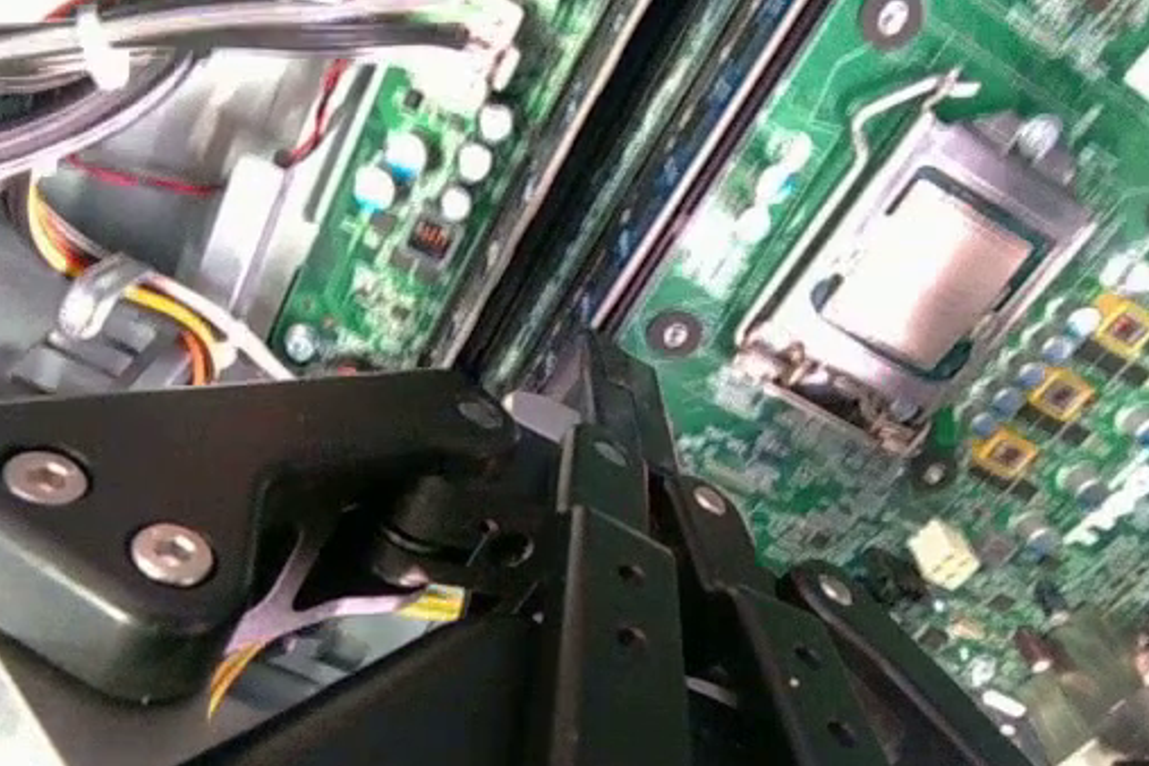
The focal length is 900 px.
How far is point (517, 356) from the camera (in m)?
0.21
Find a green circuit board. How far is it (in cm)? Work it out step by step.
Position in the image: (384, 275)
Opposite edges: (380, 78), (547, 169)
Span in pixels = √((547 − 380)² + (169 − 78)²) = 190 px
True span ≈ 3.9 cm
Distance = focal length × true span / span in pixels = 900 × 3.9 / 190 = 18.5 cm
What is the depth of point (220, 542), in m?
0.08
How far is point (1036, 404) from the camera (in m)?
0.20
